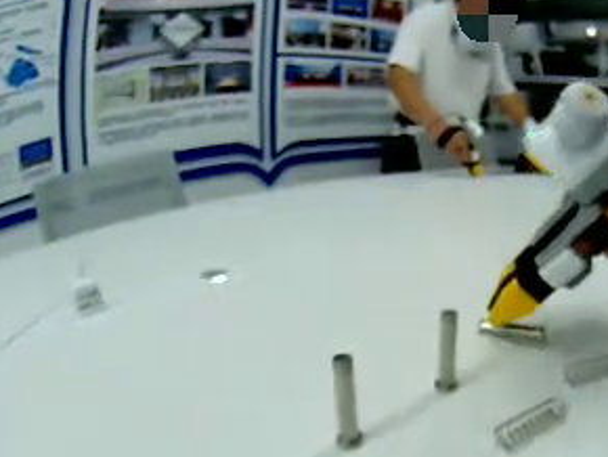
[INFO] the spot at (172,378) distance from viewpoint (millimetres): 335
[INFO] the spot at (156,229)-the spot at (288,395) closer to camera: spot at (288,395)
[INFO] depth to the spot at (233,242) (millimetres): 719
[INFO] the spot at (539,59) distance from viewpoint (millimetres): 2118
[INFO] range to the spot at (164,36) (millimetres): 1989
[INFO] camera depth of the spot at (246,5) (millimetres): 2141
[INFO] d(the spot at (172,378), the spot at (288,395)) (millimetres): 103
